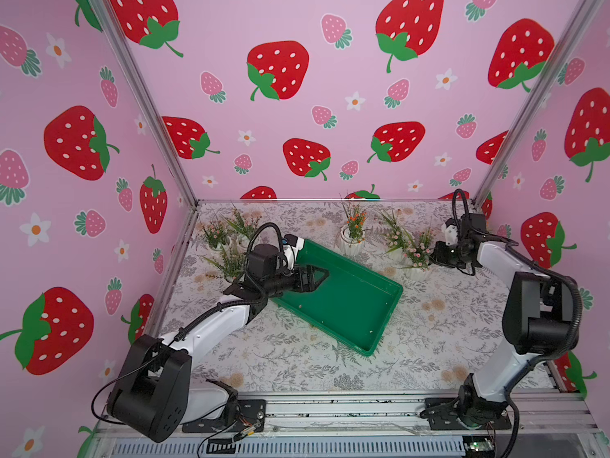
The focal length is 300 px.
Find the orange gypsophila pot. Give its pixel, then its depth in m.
(352, 235), 1.043 m
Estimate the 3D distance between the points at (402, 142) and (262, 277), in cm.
72.5
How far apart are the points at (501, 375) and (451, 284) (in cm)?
43.9
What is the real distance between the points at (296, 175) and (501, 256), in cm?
77.6
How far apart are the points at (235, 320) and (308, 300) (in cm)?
34.7
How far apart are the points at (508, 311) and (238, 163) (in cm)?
96.8
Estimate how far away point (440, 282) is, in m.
1.00
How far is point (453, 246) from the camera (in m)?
0.85
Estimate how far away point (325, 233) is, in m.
1.14
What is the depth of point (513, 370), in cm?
56.0
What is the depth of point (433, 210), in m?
1.21
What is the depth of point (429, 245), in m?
0.97
